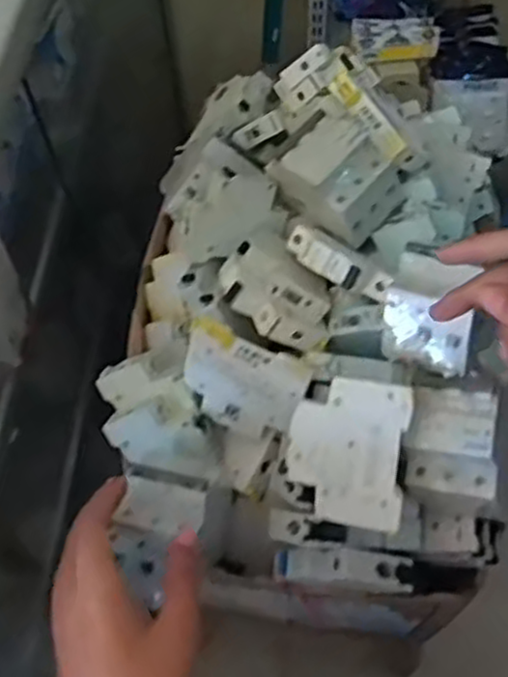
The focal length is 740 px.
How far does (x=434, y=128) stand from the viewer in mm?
567

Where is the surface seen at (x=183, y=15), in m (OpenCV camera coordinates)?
(-0.116, -0.524, 1.133)

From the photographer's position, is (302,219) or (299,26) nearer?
(302,219)

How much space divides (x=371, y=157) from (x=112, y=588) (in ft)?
0.978

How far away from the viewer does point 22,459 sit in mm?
1020

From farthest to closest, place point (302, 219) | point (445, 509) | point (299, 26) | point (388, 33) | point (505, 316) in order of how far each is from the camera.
point (299, 26) → point (388, 33) → point (302, 219) → point (445, 509) → point (505, 316)

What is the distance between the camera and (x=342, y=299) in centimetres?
50.8

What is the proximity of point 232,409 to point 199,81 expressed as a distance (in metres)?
0.854

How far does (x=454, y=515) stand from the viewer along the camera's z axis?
49.4 cm

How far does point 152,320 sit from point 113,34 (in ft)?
2.426

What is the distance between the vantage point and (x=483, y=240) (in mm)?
366

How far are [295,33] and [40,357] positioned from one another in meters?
0.602

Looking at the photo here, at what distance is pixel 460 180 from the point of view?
54.8cm

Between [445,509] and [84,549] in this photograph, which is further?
[445,509]

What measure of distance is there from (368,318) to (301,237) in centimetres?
7.1

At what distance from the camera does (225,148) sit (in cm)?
54.3

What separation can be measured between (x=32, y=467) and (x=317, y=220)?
2.127 feet

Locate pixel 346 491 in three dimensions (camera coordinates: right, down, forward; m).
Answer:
(0.053, 0.083, 0.447)

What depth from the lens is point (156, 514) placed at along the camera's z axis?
18.37 inches

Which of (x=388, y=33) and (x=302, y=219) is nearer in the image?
(x=302, y=219)

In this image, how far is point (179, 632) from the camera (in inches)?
15.27

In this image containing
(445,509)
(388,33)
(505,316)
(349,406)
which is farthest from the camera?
(388,33)

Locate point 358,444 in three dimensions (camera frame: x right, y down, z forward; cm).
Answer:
(6.0, 5.8, 44.5)
